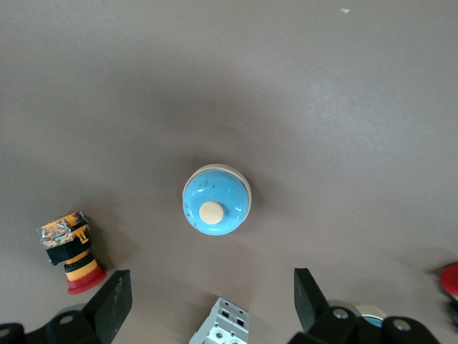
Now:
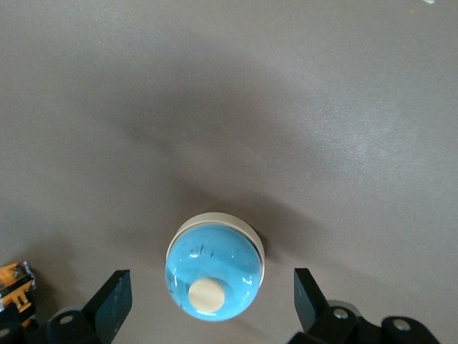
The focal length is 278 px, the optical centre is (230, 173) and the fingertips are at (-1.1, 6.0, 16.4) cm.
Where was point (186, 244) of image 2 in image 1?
[196, 182]
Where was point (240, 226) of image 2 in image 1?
[233, 171]
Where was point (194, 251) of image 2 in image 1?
[201, 185]
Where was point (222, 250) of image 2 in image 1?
[221, 185]
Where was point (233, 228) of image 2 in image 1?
[229, 172]
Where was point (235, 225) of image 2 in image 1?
[230, 170]
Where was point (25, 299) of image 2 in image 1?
[84, 236]
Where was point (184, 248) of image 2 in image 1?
[195, 184]
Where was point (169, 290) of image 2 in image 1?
[186, 214]
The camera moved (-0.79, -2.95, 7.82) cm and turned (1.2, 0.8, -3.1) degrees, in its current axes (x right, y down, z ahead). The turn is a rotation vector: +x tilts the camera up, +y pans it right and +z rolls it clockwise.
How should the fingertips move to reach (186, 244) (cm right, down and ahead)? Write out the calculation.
Same point in image 1: (196, 182)
Lens distortion: small
Corrected for the turn = (196, 182) rotated by (-1.2, -0.8, 3.1) degrees = (191, 186)
Parallax in y = 186 - 244 = -58 px
Pixels from centre = 186 - 173 = 13 px
Depth = (focal length × move down - pixels from centre × move ahead) / parallax = (278 × (-2.95) - 13 × 7.82) / (-58) = (-820.1 - 101.66) / (-58) = -921.76 / (-58) = 15.9 cm
Right of the camera = (x - centre x) × depth / focal length = (186 - 230) × 15.9 / 278 = -2.5 cm
Down from the camera = (y - centre y) × depth / focal length = (244 - 173) × 15.9 / 278 = 4.1 cm
From the fingertips = (right, down, depth) - fingertips = (-2.5, 4.1, 15.9) - (-1.1, 6.0, 16.4) = (-1.4, -1.9, -0.5) cm
Between the fingers? no
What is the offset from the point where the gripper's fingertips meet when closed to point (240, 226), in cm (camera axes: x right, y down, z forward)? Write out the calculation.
Same point in image 1: (233, 171)
Lens distortion: small
Corrected for the turn = (233, 171) rotated by (-1.2, -0.8, 3.1) degrees = (229, 177)
Parallax in y = 177 - 226 = -49 px
Pixels from centre = 177 - 173 = 4 px
Depth = (focal length × move down - pixels from centre × move ahead) / parallax = (278 × (-2.95) - 4 × 7.82) / (-49) = (-820.1 - 31.28) / (-49) = -851.38 / (-49) = 17.4 cm
Right of the camera = (x - centre x) × depth / focal length = (240 - 230) × 17.4 / 278 = 0.6 cm
Down from the camera = (y - centre y) × depth / focal length = (226 - 173) × 17.4 / 278 = 3.3 cm
From the fingertips = (right, down, depth) - fingertips = (0.6, 3.3, 17.4) - (-1.1, 6.0, 16.4) = (1.7, -2.7, 1.0) cm
Between the fingers? no
